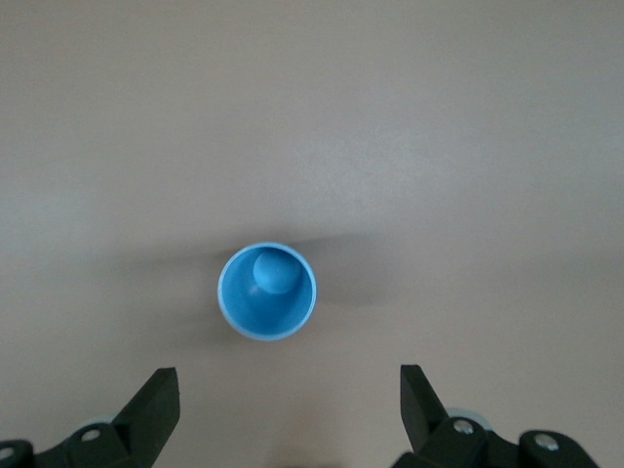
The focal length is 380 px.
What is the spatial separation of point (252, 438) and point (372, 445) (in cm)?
14.4

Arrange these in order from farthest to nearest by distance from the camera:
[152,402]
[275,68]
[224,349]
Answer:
1. [224,349]
2. [275,68]
3. [152,402]

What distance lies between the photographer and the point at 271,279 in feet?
1.417

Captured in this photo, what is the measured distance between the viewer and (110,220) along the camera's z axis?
1.385ft

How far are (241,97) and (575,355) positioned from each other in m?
0.488

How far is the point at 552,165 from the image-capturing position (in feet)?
1.385

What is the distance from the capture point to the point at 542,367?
442 millimetres

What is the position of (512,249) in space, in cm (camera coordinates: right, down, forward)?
(22.7, 1.6, 43.0)

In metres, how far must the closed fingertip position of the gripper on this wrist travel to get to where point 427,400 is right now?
0.065

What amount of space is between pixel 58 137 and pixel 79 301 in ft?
0.608

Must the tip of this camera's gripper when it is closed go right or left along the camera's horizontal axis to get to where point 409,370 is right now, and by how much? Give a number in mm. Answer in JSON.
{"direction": "right", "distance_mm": 47}

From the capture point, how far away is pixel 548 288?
1.424ft

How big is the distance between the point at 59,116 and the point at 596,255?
62.6cm

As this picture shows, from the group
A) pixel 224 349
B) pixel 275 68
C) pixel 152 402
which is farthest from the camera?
pixel 224 349

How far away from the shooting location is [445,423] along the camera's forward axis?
4.22 inches

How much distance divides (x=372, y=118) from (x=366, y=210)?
0.101m

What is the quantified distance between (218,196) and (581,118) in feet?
1.361

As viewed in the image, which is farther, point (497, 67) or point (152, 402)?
point (497, 67)

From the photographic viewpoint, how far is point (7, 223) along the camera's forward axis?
0.421 meters

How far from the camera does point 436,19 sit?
16.05 inches

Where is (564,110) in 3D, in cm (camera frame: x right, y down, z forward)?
(27.9, -13.9, 41.7)

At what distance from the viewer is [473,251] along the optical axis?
0.429 metres

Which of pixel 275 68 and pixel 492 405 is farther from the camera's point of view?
pixel 492 405

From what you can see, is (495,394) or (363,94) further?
(495,394)

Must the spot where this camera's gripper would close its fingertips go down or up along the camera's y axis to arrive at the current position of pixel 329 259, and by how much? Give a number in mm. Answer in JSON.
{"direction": "up", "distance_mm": 32}

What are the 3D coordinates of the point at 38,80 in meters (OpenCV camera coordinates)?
(-0.302, -0.170, 0.408)

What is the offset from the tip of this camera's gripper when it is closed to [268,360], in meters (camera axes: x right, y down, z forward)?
(-0.043, 0.085, 0.274)
